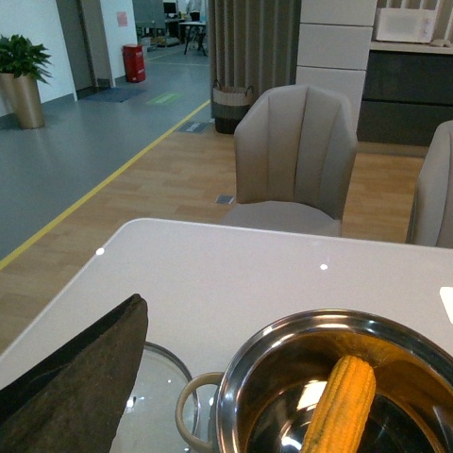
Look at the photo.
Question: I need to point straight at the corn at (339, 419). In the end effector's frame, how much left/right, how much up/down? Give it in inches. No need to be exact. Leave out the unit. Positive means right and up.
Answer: 2, -10

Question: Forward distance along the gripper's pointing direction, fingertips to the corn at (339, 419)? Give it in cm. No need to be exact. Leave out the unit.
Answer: 13

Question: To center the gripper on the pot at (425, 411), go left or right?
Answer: right

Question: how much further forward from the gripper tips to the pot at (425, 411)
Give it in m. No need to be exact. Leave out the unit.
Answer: 0.16

